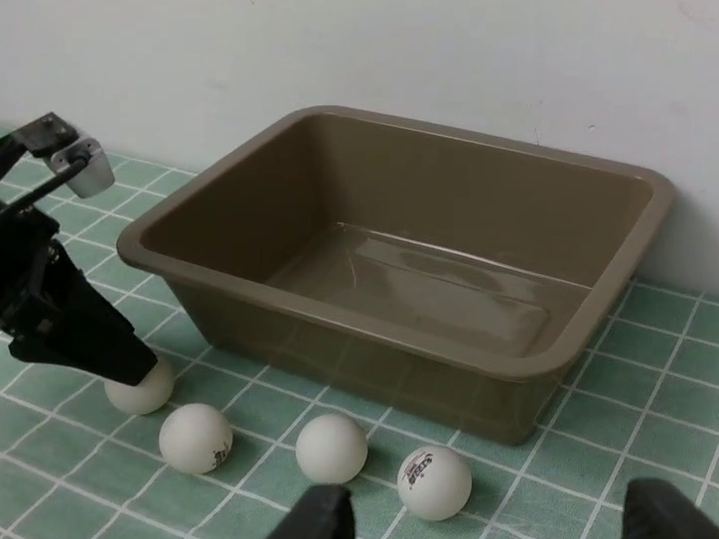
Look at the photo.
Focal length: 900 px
Width across the ball at (x=435, y=479), please.
A) 2.4 centimetres B) 4.0 centimetres
B
